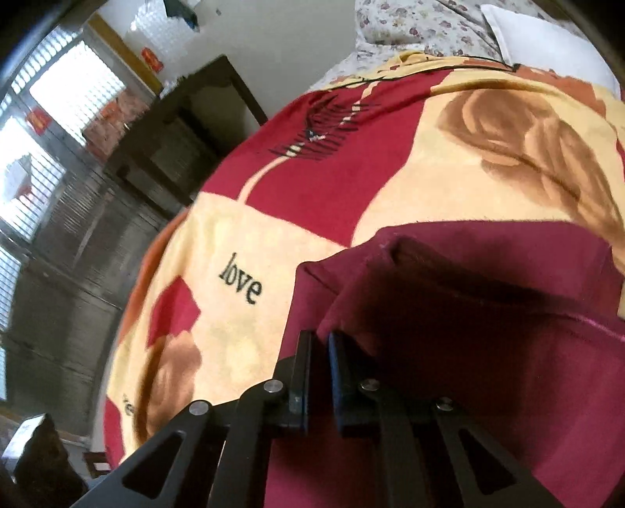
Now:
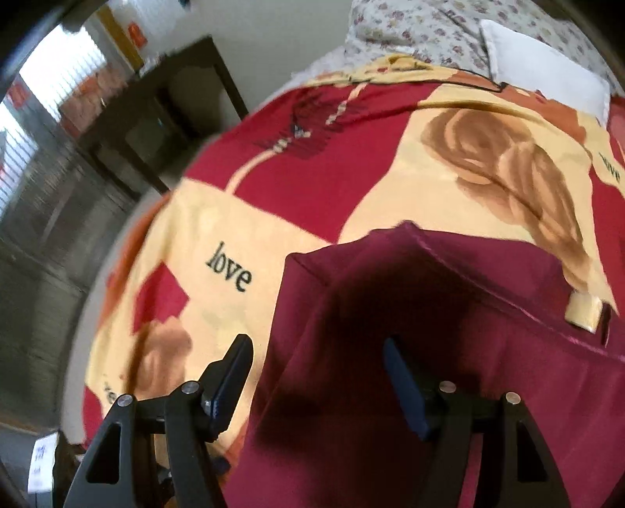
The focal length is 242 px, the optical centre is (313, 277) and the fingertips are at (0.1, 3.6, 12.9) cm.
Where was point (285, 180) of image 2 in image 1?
[296, 184]
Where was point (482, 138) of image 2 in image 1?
[503, 118]
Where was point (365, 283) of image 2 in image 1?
[370, 290]
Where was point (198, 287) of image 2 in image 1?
[210, 300]
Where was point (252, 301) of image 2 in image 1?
[261, 313]
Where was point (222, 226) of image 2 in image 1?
[234, 237]
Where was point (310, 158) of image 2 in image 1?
[324, 159]
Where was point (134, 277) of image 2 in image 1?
[151, 292]
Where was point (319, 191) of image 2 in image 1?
[331, 191]
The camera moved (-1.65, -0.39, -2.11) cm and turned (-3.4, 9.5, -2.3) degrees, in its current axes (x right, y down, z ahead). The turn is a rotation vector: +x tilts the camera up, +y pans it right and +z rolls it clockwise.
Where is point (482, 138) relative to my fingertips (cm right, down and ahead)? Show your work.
Match in image 1: (503, 118)
Lens distortion: too large to triangulate
Estimated depth ~ 15.7 cm
Right of the camera ~ 15.7 cm
Down from the camera ~ -13.0 cm
Offset = (right, down, depth) - fingertips = (15.7, -13.0, 15.7) - (0.1, 3.6, 12.9) = (15.6, -16.6, 2.8) cm
Is that point where the fingertips would close? no
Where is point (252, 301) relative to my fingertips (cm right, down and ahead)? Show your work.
Match in image 1: (261, 313)
Lens distortion: small
Corrected for the turn = (261, 313) rotated by (3.4, -9.5, 2.3) degrees = (216, 297)
Disparity in x = 216 - 252 = -36 px
Pixels from centre = 216 - 313 = -97 px
Depth = (focal length * move right - pixels from centre * move ahead) / disparity = (242 * (-1.65) - (-97) * (-2.11)) / (-36) = (-399.3 - 204.67) / (-36) = -603.97 / (-36) = 16.8 cm
Right of the camera ~ -4.4 cm
Down from the camera ~ 1.7 cm
Offset = (right, down, depth) - fingertips = (-4.4, 1.7, 16.8) - (0.1, 3.6, 12.9) = (-4.5, -1.9, 3.9) cm
Is that point where the fingertips would close? no
